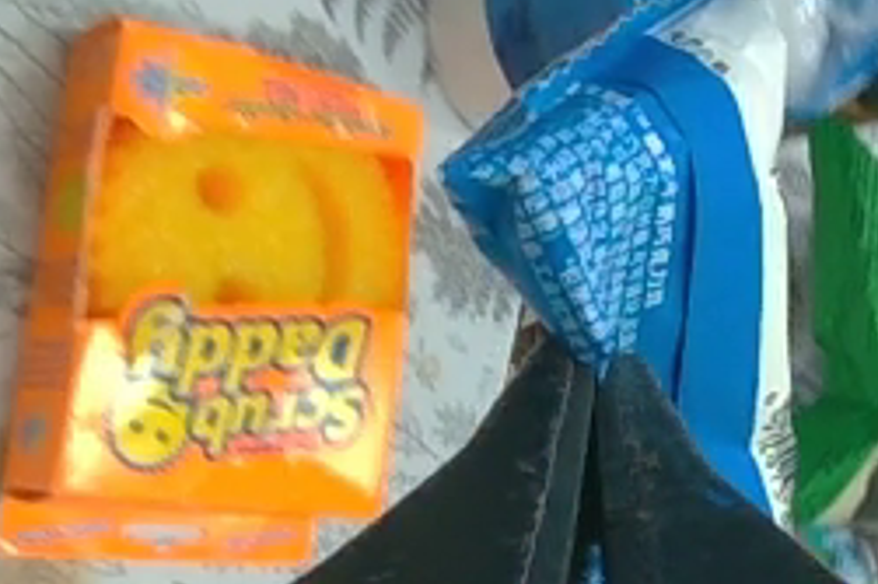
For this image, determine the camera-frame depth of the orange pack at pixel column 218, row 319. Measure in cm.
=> about 39.5 cm
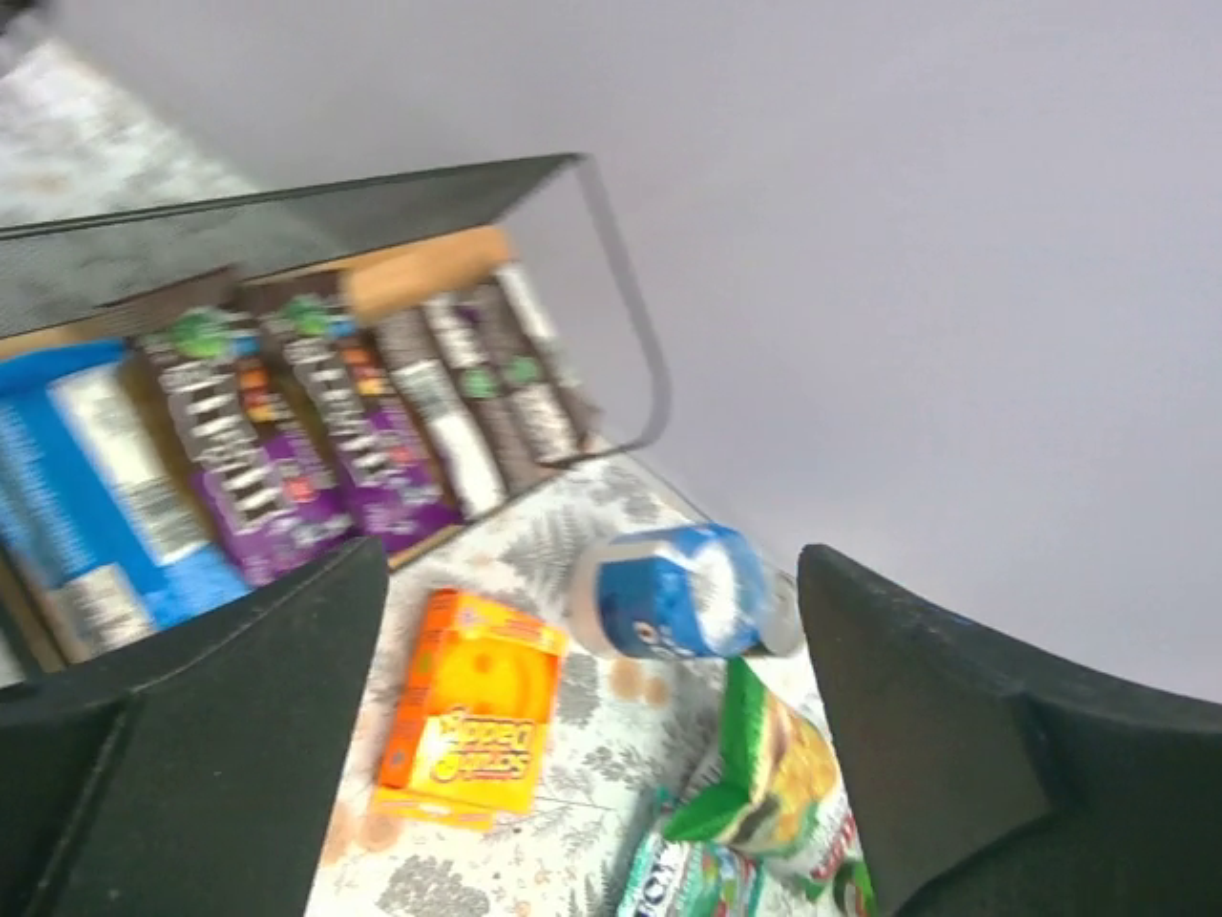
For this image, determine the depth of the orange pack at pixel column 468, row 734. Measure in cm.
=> about 51.4 cm
